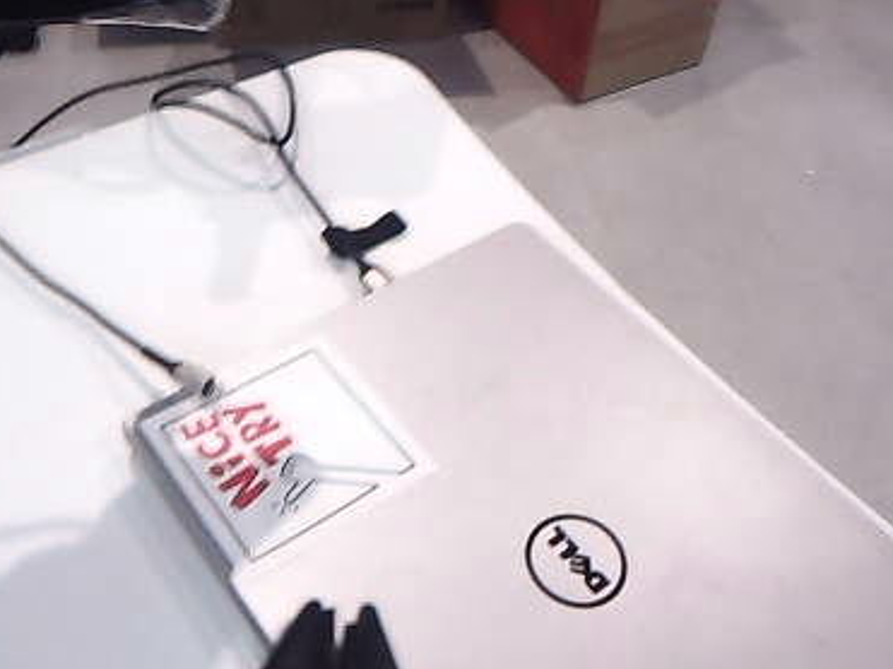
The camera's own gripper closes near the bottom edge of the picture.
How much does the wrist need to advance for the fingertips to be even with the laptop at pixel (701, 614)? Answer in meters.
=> ~0.22 m
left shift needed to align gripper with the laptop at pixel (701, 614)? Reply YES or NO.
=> NO
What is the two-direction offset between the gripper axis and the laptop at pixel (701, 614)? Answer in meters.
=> 0.10 m right / 0.26 m down
